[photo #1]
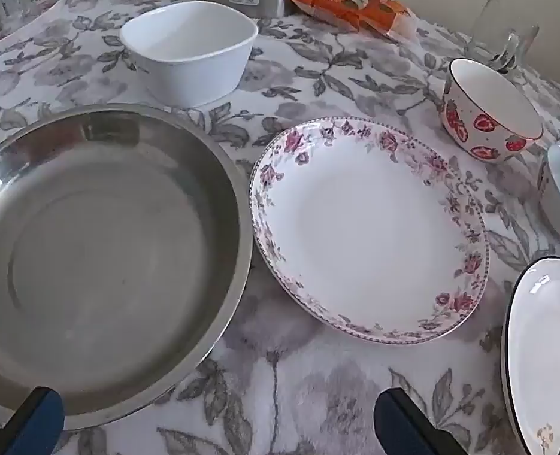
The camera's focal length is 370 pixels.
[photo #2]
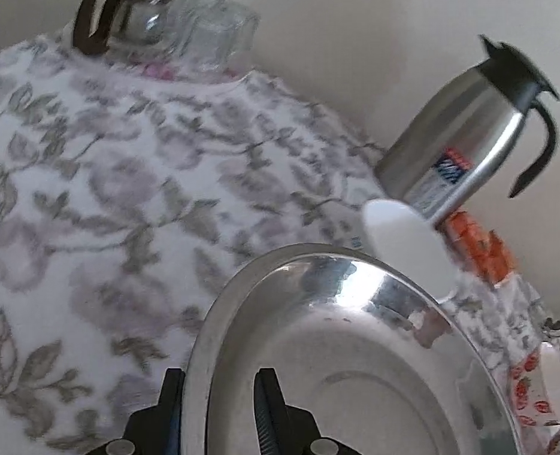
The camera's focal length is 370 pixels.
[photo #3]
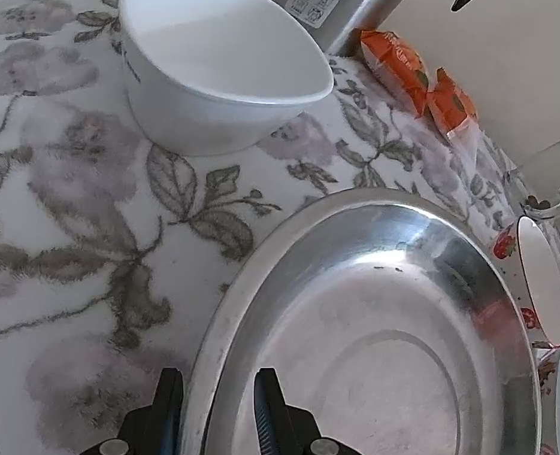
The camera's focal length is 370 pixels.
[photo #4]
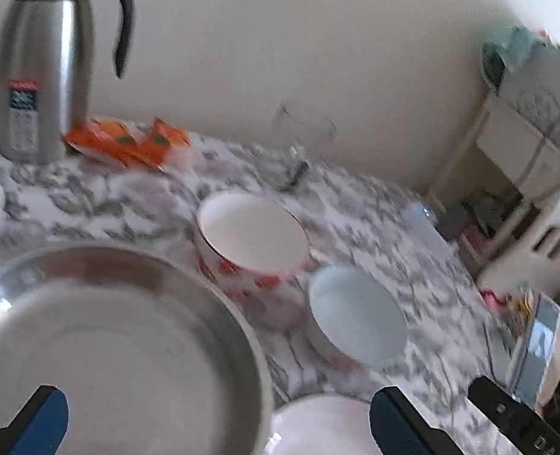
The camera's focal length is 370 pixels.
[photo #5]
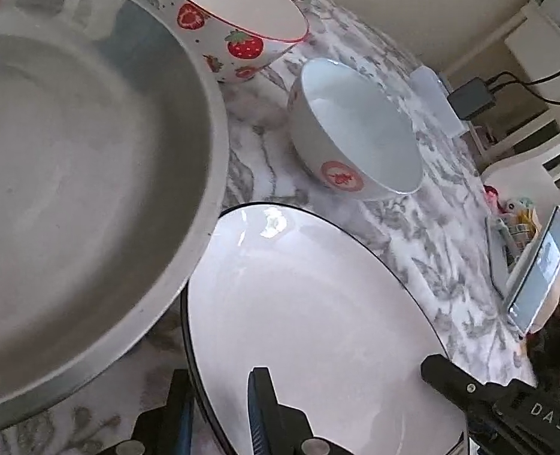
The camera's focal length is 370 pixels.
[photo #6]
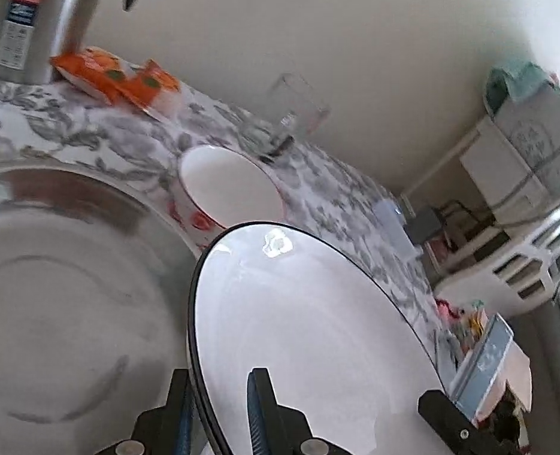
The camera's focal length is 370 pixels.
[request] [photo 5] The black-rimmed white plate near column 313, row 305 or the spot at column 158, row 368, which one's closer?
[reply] Going with the spot at column 158, row 368.
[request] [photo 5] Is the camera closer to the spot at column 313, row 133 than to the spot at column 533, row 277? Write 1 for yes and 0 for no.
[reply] 1
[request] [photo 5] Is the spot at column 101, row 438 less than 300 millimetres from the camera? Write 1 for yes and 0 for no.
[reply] 1
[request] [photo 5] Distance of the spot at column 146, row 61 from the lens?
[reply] It's 161 millimetres away.
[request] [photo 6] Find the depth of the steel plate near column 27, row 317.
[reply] 183 millimetres.
